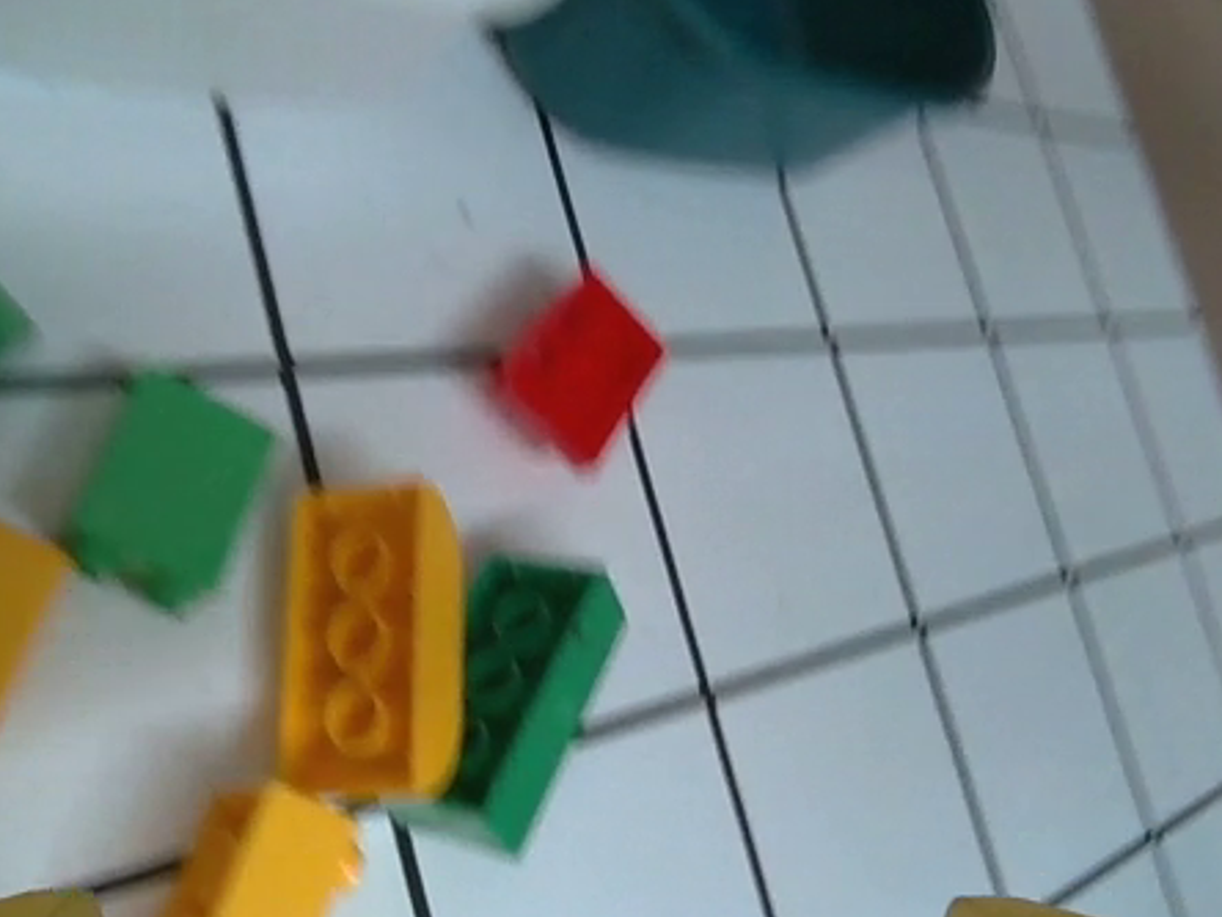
1. Suppose the robot picks up the red brick @ (579,364), then the yellow brick @ (367,637). Which way does its hand move between the picks, left or right?
Left.
2. Tracing a straight line with your finger from the yellow brick @ (367,637) toward the red brick @ (579,364), do you move left or right?
Right.
3. If y coordinates were measured upward from the bottom edge of the photo, which of the red brick @ (579,364) or the yellow brick @ (367,637) would have the larger y?
The red brick.
